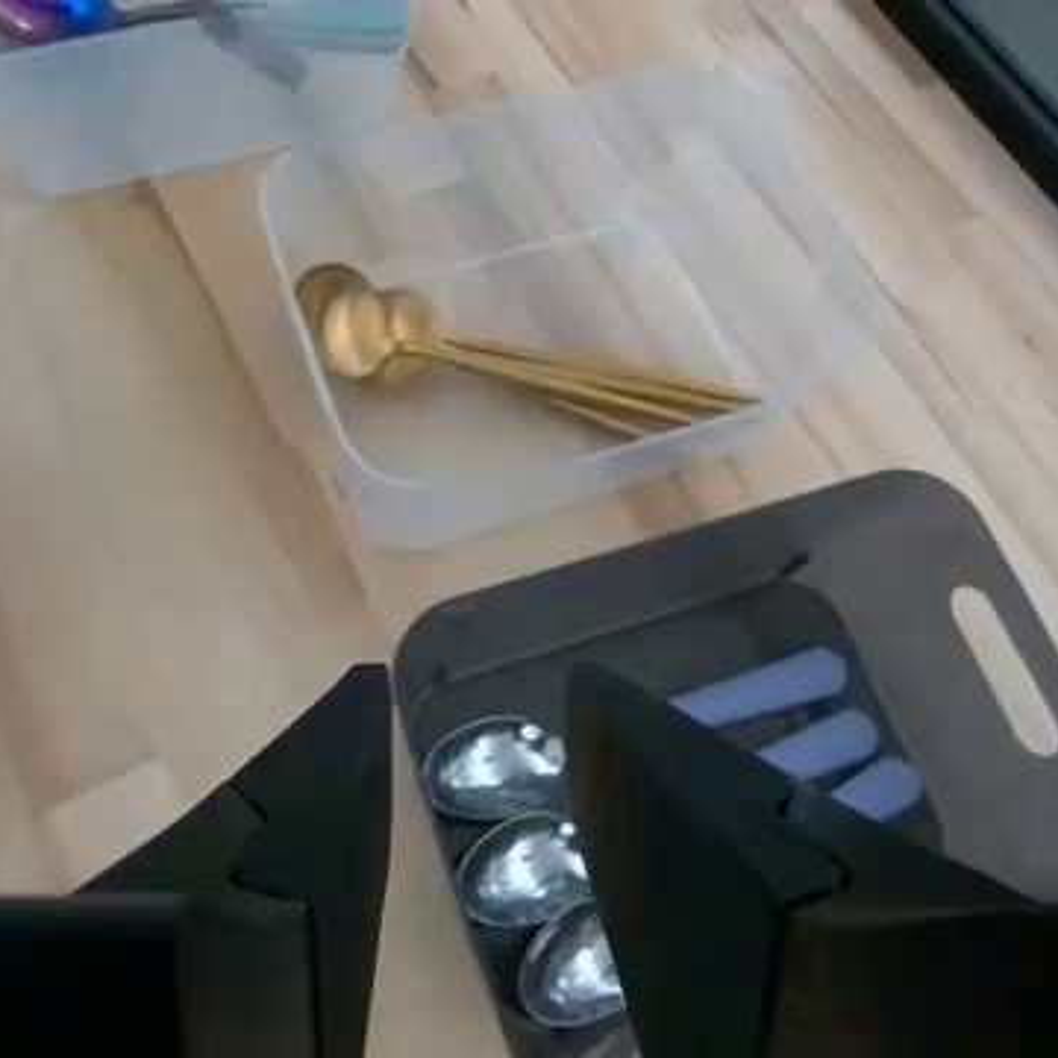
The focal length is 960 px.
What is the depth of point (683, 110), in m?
0.47
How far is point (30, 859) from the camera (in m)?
0.32
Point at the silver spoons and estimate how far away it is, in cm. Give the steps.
Location: (504, 856)
Endpoints: (505, 820), (533, 925)
Size in the image = √((533 − 505)² + (925 − 820)²) = 109 px
Physical size ≈ 3.4 cm
Distance from the camera = focal length × physical size / size in the image = 960 × 3.4 / 109 = 29.9 cm
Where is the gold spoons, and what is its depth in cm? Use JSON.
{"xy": [483, 354], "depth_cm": 39.0}
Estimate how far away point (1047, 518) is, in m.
0.40
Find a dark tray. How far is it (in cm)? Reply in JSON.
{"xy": [850, 706], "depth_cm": 36.1}
